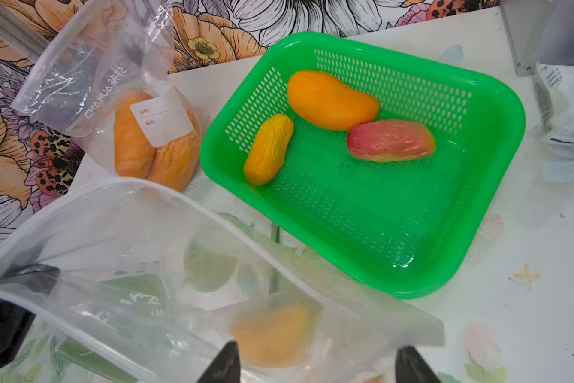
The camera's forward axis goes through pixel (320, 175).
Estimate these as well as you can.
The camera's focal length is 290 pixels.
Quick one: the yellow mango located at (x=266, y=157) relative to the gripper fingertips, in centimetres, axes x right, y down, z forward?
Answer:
(-8.0, -9.5, 35.3)
